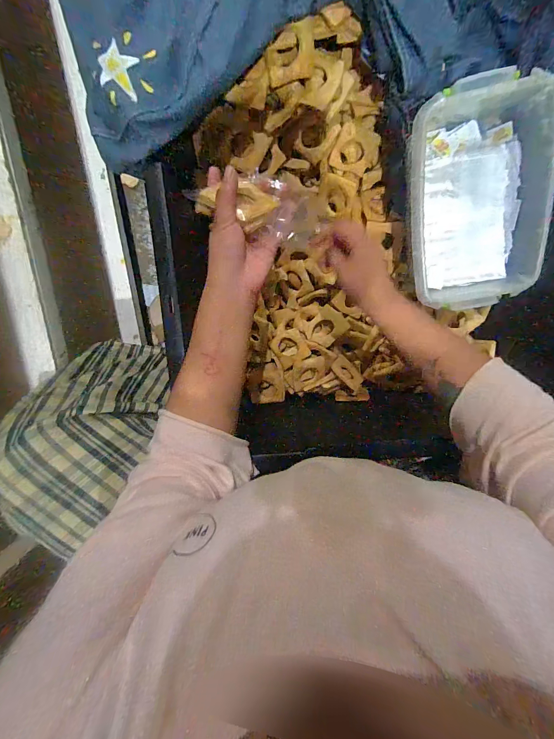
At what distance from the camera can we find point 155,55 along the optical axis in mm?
315

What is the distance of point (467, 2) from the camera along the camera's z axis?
0.327 m

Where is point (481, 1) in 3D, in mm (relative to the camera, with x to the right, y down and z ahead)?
(207, -372, 323)

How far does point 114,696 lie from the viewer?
134mm

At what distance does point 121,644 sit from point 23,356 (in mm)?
401

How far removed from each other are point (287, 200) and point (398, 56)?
0.201 meters

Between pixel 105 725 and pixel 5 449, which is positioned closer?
pixel 105 725

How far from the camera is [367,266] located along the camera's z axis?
1.657 ft

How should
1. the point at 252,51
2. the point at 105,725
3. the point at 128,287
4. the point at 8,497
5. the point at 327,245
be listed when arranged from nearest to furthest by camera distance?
the point at 105,725 < the point at 8,497 < the point at 252,51 < the point at 327,245 < the point at 128,287

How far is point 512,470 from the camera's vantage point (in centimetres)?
25.6

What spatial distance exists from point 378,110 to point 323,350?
1.093 feet

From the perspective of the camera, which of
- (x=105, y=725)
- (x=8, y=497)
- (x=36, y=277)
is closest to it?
(x=105, y=725)

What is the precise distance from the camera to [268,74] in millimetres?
365

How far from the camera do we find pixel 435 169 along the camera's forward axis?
1.308ft

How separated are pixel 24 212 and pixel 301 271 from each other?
38.5 centimetres

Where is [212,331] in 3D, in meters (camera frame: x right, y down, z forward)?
(-0.063, -0.038, 0.315)

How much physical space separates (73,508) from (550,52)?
0.654 metres

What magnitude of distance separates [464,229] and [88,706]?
1.768 feet

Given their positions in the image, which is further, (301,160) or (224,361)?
(301,160)

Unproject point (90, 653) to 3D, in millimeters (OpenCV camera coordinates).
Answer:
(-86, 131, 147)

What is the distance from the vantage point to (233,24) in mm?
329

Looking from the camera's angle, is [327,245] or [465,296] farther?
[327,245]

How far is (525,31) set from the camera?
12.67 inches
